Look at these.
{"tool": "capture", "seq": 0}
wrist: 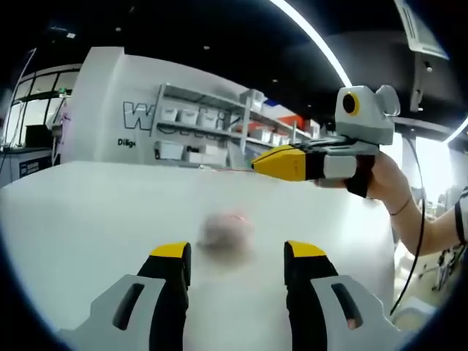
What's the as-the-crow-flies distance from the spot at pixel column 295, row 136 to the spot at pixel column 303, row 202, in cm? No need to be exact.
That's roughly 396 cm.

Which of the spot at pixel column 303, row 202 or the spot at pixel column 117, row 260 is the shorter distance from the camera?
It looks like the spot at pixel column 117, row 260 is nearer.

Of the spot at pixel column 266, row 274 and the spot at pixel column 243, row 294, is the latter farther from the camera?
no

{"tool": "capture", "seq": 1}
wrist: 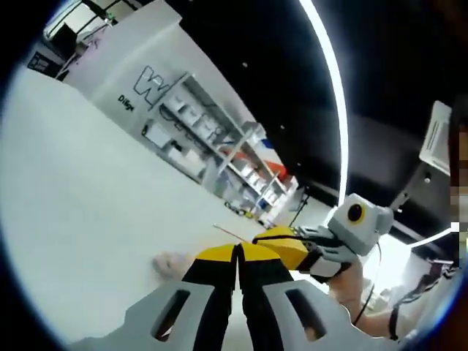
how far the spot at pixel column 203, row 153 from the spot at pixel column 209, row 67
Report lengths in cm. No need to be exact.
Just about 179 cm.

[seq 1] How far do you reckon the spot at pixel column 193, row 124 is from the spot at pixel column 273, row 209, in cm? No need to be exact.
They're about 352 cm apart.

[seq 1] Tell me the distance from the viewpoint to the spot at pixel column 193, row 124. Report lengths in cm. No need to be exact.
About 248 cm from the camera.

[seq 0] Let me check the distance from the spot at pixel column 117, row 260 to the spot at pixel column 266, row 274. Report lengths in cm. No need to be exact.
I'd say 18 cm.

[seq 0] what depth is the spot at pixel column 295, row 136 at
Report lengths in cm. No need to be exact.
Its depth is about 404 cm.

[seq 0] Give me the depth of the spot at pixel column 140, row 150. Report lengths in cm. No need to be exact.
The camera is 223 cm from the spot at pixel column 140, row 150.

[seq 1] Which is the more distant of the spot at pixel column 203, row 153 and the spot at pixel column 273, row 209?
the spot at pixel column 273, row 209

